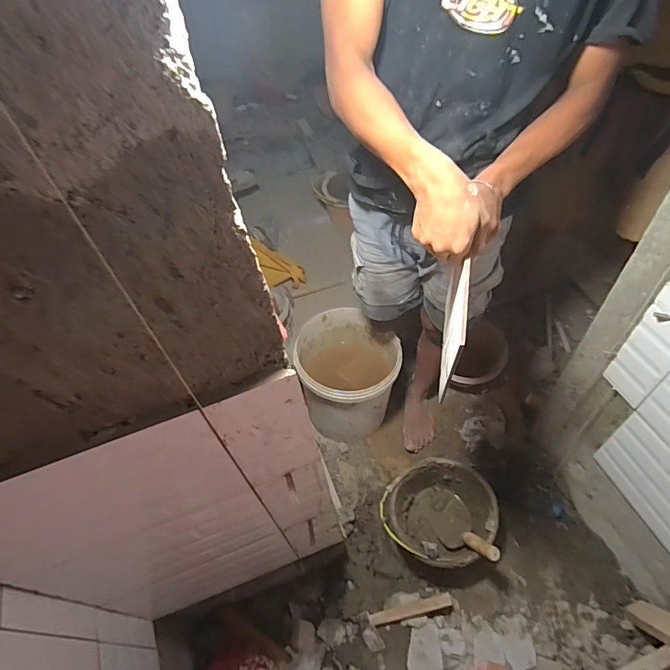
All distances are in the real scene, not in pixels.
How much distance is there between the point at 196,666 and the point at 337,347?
3.243 ft

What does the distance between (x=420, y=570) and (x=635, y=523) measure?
59.2 centimetres

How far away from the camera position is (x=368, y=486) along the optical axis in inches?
57.35

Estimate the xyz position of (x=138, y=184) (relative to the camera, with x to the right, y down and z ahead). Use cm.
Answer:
(-13.7, -10.5, 30.7)

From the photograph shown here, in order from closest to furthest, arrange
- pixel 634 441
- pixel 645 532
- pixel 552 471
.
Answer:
pixel 634 441 < pixel 645 532 < pixel 552 471

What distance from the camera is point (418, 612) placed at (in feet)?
4.026

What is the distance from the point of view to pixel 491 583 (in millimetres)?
1288

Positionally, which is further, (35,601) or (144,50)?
(35,601)

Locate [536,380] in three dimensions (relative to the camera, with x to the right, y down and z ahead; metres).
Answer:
(0.705, 0.160, 1.540)

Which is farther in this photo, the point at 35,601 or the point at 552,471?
the point at 552,471

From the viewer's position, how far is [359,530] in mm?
1409

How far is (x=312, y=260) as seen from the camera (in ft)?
7.217

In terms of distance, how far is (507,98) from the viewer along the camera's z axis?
0.692 m

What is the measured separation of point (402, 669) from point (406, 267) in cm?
110.2

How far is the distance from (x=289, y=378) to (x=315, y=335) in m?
0.923

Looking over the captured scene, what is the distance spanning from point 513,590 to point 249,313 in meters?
1.285

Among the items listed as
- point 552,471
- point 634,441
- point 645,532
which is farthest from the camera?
point 552,471

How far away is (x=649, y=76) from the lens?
1091 millimetres

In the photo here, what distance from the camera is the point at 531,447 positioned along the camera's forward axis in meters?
1.464

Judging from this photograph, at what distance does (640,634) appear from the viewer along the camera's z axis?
1.147 metres

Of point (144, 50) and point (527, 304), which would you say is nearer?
point (144, 50)

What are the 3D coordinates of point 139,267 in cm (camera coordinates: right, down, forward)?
(-15.8, -5.4, 35.7)

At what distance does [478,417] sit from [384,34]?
49.17 inches
